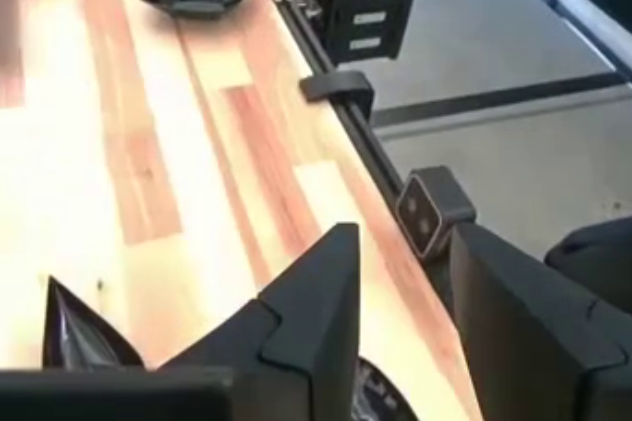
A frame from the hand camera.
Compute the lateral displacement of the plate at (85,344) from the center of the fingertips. 15.4 cm to the left
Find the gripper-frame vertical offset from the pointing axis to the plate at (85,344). 15.0 cm down
